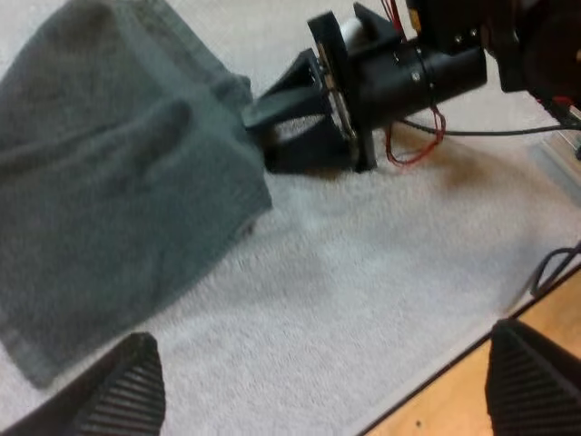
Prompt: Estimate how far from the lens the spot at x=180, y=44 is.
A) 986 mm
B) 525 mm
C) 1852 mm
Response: B

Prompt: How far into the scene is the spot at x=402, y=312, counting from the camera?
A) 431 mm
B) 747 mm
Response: A

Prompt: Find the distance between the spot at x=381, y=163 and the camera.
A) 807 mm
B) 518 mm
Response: B

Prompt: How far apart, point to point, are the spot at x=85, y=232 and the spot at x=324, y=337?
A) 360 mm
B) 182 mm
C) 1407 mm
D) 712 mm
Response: B

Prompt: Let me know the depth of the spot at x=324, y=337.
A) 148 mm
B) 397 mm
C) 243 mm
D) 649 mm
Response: B

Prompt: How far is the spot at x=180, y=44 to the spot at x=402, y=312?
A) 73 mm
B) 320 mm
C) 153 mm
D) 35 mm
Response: B

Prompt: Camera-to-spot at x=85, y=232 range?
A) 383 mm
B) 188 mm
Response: A

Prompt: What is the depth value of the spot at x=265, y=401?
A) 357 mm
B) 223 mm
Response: A

